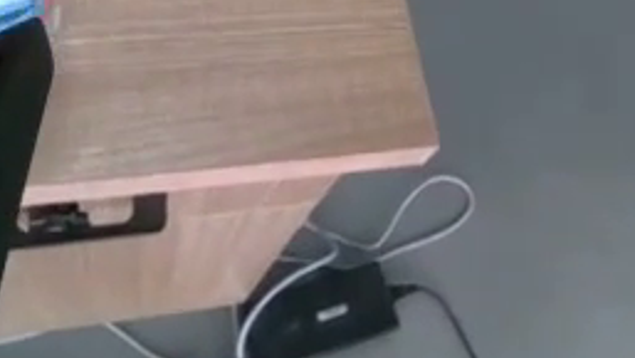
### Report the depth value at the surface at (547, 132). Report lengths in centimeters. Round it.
Around 136 centimeters.

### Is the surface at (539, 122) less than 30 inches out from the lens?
No

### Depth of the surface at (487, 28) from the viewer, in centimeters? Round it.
It's 140 centimeters away.

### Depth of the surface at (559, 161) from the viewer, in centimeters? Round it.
Approximately 135 centimeters.

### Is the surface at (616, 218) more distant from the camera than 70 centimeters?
Yes

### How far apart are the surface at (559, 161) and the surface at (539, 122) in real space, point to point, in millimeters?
That's roughly 74 millimeters.

